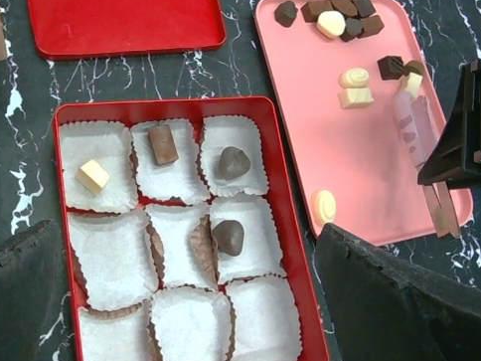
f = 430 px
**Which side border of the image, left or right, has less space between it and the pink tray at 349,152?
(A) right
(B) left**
A

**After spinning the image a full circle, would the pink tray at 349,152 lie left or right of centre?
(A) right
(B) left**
A

